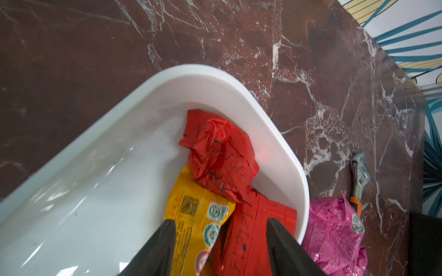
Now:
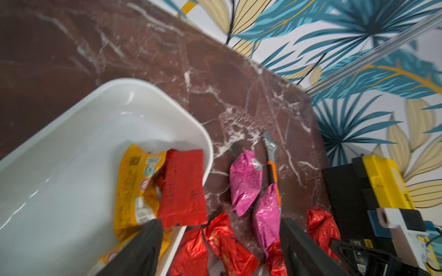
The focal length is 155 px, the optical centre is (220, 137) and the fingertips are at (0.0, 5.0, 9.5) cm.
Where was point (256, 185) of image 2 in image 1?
[346, 254]
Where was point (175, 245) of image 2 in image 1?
out of view
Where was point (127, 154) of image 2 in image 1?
[179, 186]
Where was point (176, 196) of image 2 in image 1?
out of view
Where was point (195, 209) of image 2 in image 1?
out of view
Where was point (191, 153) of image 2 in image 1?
[277, 208]
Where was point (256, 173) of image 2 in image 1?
[352, 235]
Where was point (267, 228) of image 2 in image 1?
out of view
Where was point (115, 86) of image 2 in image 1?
[180, 78]
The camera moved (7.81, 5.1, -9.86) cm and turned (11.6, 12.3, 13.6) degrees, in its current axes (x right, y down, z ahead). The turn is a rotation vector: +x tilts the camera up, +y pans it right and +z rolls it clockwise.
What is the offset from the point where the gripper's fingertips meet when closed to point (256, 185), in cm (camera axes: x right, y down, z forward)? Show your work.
Same point in image 1: (346, 254)
Lens distortion: small
Corrected for the turn = (346, 254) rotated by (-11.6, -12.3, -13.6) degrees = (338, 254)
Disparity in x = 338 − 256 = 82 px
Pixels from centre = 338 − 220 = 118 px
Depth = (focal length × move right − pixels from centre × move ahead) ÷ disparity = (155 × 7.81 − 118 × (-9.86)) ÷ 82 = (1210.55 − (-1163.48)) ÷ 82 = 2374.03 ÷ 82 = 29.0 cm
Right of the camera ≈ 6.8 cm
Down from the camera ≈ 8.5 cm
From the fingertips = (right, down, depth) − fingertips = (6.8, 8.5, 29.0) − (0.0, 5.0, 9.5) = (6.8, 3.5, 19.5) cm
Would the fingertips close on that exact spot? no
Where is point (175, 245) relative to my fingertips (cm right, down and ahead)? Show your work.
Same point in image 1: out of view, so can't triangulate
Estimated depth ≈ 17.1 cm
Right of the camera ≈ -5.0 cm
Down from the camera ≈ 11.2 cm
From the fingertips = (right, down, depth) − fingertips = (-5.0, 11.2, 17.1) − (0.0, 5.0, 9.5) = (-5.0, 6.2, 7.6) cm
Would the fingertips close on that exact spot? no
